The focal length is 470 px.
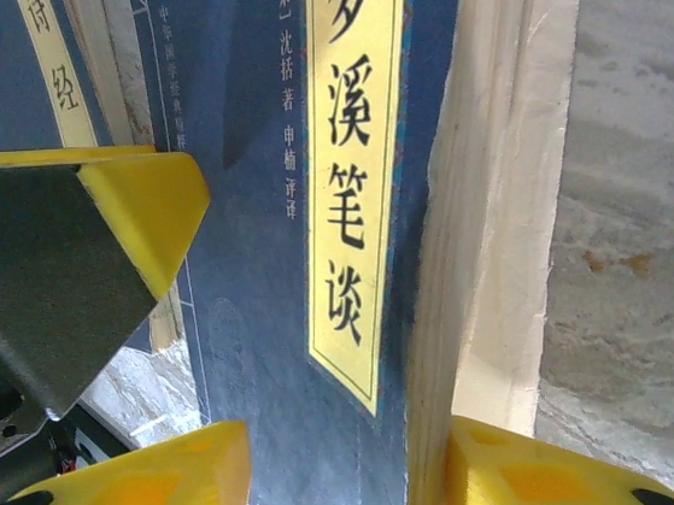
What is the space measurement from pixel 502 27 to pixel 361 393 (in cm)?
7.8

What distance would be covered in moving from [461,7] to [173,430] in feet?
0.725

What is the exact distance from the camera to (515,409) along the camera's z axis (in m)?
0.112

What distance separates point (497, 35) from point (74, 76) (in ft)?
0.534

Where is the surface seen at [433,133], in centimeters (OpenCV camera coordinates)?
(1.6, -2.0, 7.9)

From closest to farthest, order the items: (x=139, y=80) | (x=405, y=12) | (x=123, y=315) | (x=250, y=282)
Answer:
(x=405, y=12) → (x=123, y=315) → (x=250, y=282) → (x=139, y=80)

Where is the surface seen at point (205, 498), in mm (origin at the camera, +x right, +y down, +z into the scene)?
(-19, 35, 66)

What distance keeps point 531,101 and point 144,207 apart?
0.291ft

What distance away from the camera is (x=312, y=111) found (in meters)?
0.100

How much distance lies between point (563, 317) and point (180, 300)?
0.131m

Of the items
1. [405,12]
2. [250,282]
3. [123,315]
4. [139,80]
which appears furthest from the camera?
[139,80]

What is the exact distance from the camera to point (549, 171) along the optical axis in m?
0.095

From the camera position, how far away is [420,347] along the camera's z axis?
3.36 inches

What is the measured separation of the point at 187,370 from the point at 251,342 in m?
0.075

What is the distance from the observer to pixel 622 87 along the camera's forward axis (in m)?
0.084

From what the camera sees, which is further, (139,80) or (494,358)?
(139,80)

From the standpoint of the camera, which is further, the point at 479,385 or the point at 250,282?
the point at 250,282

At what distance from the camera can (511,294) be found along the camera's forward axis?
106 millimetres

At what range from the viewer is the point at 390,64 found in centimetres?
8.1

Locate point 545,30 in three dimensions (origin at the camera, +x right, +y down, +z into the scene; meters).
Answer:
(0.039, -0.042, 0.089)

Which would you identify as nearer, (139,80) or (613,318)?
(613,318)

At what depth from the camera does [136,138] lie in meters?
0.181

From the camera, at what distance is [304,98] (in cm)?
10.2
